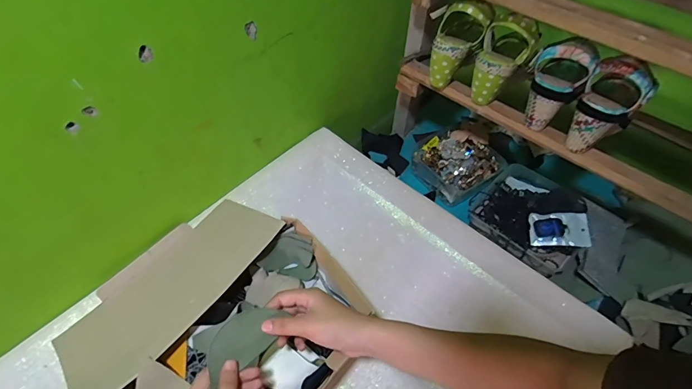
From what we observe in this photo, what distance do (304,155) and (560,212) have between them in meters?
0.495

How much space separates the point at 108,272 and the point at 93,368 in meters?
0.160

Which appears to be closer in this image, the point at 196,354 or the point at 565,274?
the point at 196,354

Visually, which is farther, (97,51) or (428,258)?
(428,258)

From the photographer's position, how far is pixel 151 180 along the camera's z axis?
0.544 meters

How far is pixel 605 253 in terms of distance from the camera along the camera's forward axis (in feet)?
2.344

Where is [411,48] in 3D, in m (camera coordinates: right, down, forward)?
(0.137, -0.308, 0.810)

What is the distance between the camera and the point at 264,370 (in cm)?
47.0

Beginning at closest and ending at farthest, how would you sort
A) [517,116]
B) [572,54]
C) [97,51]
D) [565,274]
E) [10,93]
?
[10,93] < [97,51] < [572,54] < [517,116] < [565,274]

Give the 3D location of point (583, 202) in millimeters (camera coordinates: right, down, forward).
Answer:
(463, 16, 771)

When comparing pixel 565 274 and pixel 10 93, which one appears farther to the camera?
pixel 565 274

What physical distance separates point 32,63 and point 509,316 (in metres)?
0.658

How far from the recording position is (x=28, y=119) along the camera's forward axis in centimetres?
38.6

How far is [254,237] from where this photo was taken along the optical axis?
55.1 cm

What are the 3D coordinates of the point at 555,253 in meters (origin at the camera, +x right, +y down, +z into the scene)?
(0.385, 0.109, 0.728)

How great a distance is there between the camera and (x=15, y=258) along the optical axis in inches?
17.50

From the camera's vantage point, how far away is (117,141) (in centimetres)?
47.1

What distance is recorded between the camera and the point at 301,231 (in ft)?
1.785

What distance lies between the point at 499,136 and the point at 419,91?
28.5 centimetres

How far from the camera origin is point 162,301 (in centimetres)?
51.9

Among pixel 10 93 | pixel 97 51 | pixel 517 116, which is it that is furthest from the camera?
pixel 517 116

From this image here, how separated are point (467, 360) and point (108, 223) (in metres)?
0.488

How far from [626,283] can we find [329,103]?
65.4 centimetres
